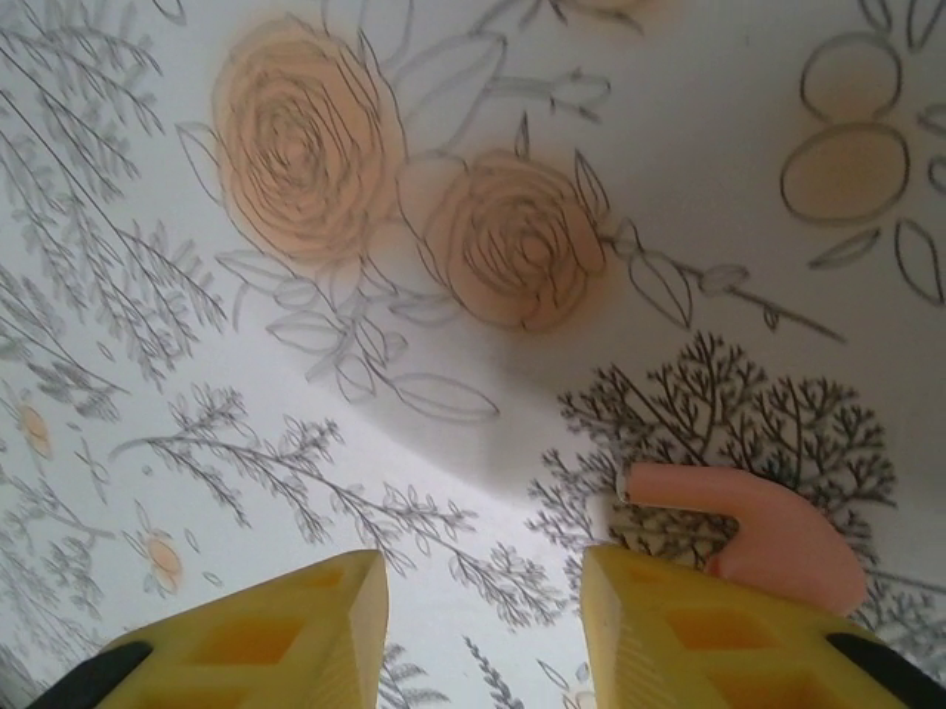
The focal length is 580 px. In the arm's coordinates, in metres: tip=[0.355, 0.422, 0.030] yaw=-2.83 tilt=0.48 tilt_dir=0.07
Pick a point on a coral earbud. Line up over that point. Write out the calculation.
Coral earbud: pixel (761, 532)
Going straight down, the gripper lands at: (516, 528)
Error right in the image: about 0.039 m
Error up in the image: about 0.014 m
Image right, in the arm's axes = (cos(yaw), sin(yaw)) = (cos(-2.83), sin(-2.83)) = (-0.952, -0.307)
Image up, in the arm's axes = (-sin(yaw), cos(yaw)) = (0.307, -0.952)
Move = error right * image right + error up * image up = 0.039 * (-0.952, -0.307) + 0.014 * (0.307, -0.952) = (-0.033, -0.025) m
Target = tip + move = (0.355, 0.422) + (-0.033, -0.025) = (0.322, 0.397) m
Length of the move = sqrt((-0.033)^2 + (-0.025)^2) = 0.041 m
Lined up to begin with (within 0.02 m)? 0.041 >= 0.02, so no
